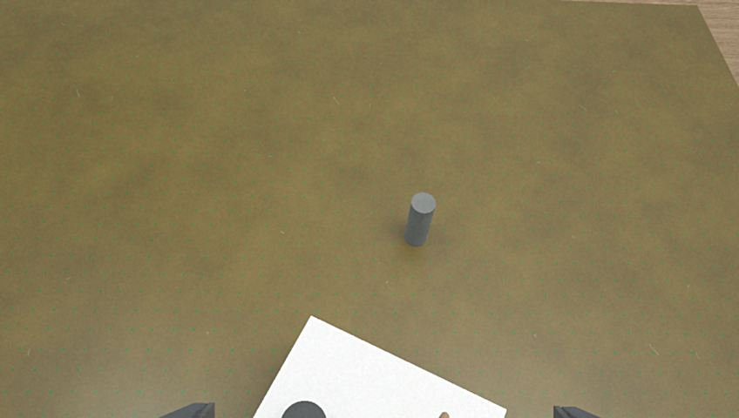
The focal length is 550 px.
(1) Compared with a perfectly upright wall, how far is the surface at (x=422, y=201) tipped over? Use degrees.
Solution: 90 degrees.
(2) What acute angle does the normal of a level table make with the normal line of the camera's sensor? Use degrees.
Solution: 33 degrees.
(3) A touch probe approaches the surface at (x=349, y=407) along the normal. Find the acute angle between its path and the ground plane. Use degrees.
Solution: 90 degrees.
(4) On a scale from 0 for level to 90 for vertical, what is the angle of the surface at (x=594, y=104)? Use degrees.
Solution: 0 degrees.
